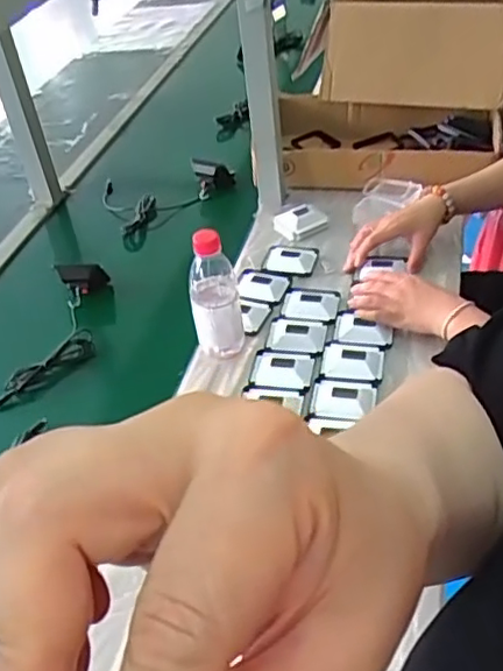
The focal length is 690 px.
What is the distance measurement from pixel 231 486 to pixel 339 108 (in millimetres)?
1400

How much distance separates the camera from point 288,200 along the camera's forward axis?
1253mm

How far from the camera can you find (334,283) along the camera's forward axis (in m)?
1.08

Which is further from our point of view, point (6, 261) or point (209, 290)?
point (6, 261)

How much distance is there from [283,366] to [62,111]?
4.679 feet

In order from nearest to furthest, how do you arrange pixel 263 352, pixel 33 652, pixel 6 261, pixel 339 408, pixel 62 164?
pixel 33 652 → pixel 339 408 → pixel 263 352 → pixel 6 261 → pixel 62 164

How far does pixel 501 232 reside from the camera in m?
1.93

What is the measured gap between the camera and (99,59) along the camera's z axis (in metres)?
2.00

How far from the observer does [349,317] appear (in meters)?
0.98

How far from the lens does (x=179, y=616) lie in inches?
4.47

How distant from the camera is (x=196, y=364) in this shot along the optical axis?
3.151 ft

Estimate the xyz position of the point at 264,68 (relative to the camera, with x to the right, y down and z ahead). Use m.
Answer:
(0.023, -0.466, 1.247)

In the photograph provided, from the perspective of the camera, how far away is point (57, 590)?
115 millimetres

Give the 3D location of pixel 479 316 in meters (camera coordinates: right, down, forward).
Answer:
(0.282, -0.023, 0.875)

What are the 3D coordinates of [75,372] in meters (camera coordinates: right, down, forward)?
(-0.255, 0.053, 0.993)

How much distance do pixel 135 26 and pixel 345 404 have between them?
1.86 meters

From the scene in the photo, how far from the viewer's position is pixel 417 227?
108.5 centimetres

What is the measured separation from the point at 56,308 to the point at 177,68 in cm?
118.4

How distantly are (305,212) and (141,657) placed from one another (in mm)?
1152

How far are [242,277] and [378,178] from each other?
13.52 inches

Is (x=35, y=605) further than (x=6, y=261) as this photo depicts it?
No

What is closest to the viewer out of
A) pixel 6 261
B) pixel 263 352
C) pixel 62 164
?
pixel 263 352

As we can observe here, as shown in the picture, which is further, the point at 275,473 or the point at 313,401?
the point at 313,401
